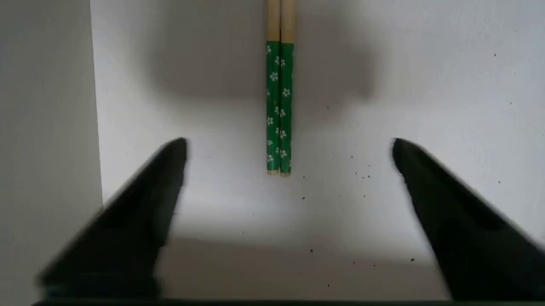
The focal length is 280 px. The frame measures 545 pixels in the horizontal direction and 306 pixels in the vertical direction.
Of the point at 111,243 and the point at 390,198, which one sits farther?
the point at 390,198

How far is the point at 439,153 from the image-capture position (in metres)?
0.165

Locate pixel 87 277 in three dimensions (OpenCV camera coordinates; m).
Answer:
(-0.040, 0.027, 0.060)

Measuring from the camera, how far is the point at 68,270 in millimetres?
61

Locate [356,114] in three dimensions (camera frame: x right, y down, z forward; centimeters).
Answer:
(4.8, -2.2, 15.7)

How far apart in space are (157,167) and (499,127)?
0.181 meters

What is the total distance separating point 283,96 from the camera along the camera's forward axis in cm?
15.2

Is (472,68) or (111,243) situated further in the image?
(472,68)

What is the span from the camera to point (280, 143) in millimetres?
162

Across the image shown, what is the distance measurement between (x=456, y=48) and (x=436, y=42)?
0.038 ft

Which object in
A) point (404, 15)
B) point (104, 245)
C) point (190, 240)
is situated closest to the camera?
point (104, 245)

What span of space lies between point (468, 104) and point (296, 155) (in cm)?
9.9

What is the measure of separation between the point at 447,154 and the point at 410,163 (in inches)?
2.99

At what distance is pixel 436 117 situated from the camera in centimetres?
15.6

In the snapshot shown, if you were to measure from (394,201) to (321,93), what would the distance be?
0.281 feet

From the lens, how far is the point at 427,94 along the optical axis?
0.496ft

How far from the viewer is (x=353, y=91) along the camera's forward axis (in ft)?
0.501

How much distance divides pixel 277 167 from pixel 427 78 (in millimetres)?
95

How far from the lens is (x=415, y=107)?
0.154m

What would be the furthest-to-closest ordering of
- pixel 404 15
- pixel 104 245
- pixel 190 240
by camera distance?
pixel 190 240, pixel 404 15, pixel 104 245

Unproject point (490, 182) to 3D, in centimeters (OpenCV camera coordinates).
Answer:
(13.6, 1.9, 17.1)

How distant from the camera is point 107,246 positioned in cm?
6.7

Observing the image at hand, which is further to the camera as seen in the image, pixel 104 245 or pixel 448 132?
pixel 448 132
